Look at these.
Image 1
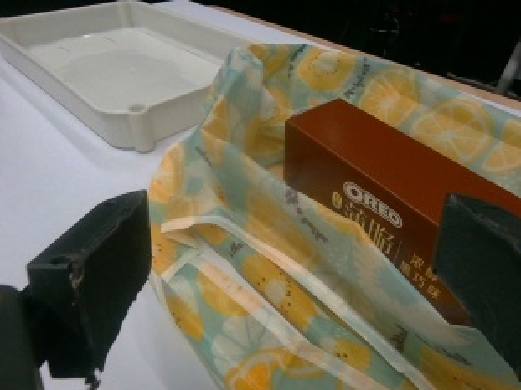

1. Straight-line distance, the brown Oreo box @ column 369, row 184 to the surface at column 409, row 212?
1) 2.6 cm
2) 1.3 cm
1
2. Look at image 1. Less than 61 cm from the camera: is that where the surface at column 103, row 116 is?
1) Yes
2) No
1
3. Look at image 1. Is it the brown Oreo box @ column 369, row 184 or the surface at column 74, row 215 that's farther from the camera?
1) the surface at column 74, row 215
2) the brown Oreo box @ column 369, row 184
1
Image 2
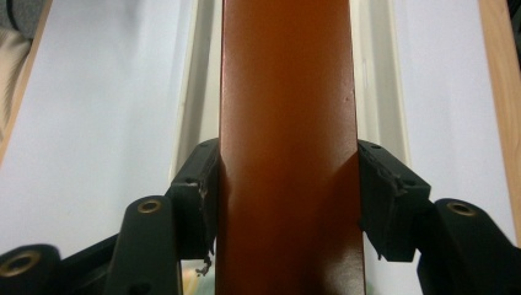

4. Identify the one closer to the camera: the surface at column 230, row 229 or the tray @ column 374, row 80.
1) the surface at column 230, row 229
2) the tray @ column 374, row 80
1
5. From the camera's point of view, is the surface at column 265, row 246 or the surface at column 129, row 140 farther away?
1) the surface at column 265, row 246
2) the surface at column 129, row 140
2
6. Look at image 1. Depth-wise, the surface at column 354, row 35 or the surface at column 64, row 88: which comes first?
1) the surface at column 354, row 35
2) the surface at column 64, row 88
2
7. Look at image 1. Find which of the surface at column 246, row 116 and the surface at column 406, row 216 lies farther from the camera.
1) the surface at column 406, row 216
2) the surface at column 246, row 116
2
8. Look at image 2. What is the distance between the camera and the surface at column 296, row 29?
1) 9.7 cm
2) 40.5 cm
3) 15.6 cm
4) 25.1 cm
1
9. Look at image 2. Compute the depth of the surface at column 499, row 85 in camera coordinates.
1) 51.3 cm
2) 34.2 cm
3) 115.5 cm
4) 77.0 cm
2
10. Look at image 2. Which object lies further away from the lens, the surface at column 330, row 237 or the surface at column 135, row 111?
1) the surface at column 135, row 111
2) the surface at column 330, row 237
1
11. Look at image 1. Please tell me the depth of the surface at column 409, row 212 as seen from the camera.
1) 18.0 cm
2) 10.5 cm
1
